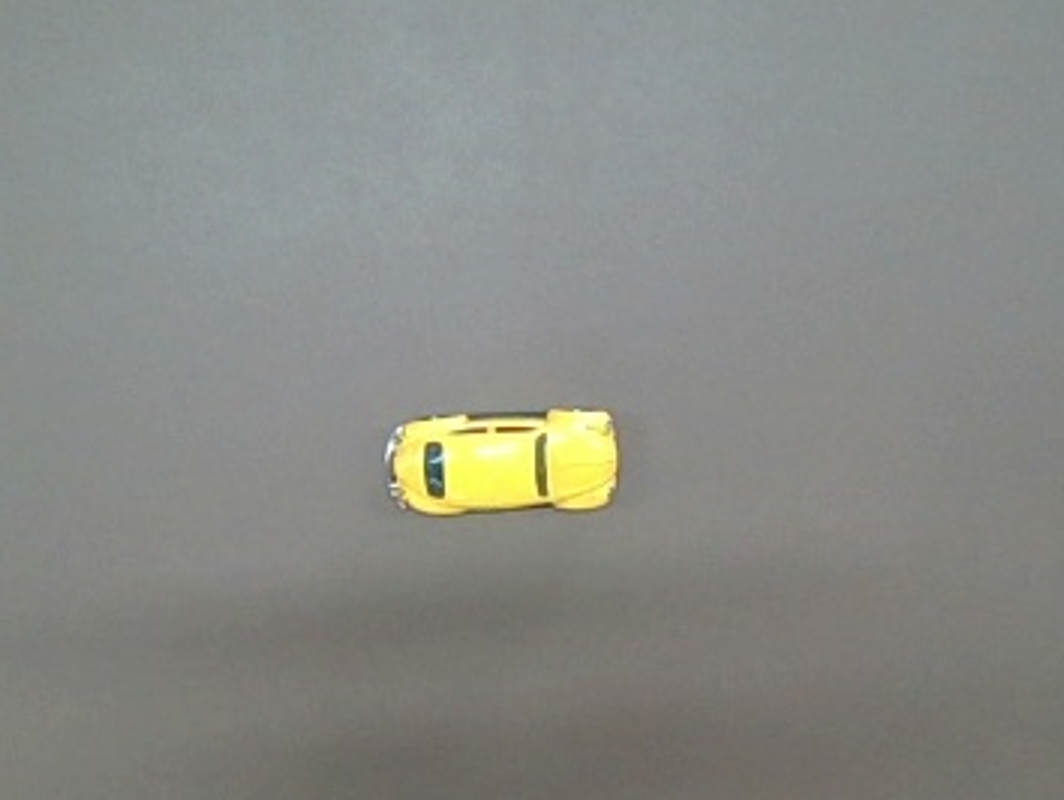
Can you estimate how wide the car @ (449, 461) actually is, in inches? 1.8in, roughly.
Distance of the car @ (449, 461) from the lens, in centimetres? It's about 53.3cm away.
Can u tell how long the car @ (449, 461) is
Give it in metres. I'd guess 0.108m.
